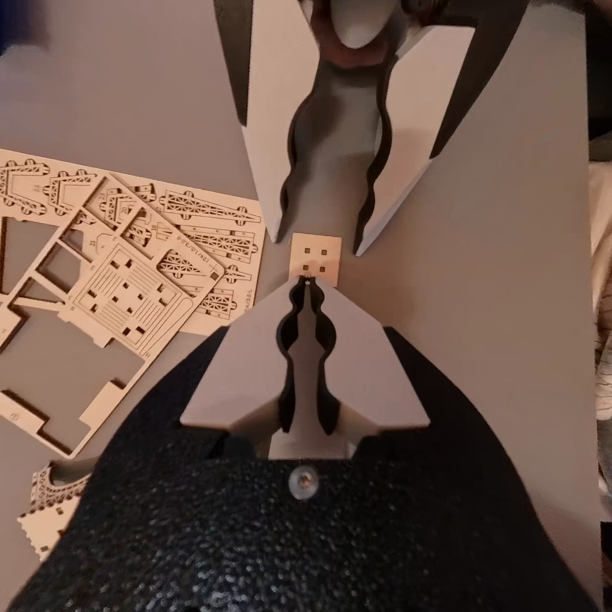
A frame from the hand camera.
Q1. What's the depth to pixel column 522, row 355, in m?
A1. Depth: 0.179 meters.

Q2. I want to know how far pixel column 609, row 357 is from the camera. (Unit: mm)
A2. Somewhere near 201 millimeters.

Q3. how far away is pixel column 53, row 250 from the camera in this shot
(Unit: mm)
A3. The depth is 158 millimeters.

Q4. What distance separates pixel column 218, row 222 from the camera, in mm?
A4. Close to 162 millimeters.

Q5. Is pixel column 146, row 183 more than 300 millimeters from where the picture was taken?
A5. No.

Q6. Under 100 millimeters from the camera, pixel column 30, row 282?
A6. No.

